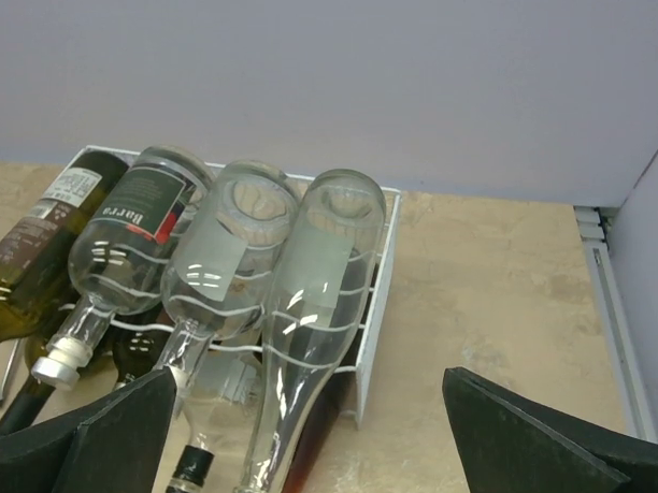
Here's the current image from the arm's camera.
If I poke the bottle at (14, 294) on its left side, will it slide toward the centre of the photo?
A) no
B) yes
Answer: B
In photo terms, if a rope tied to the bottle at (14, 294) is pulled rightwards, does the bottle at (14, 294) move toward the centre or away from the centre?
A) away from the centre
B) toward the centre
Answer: B
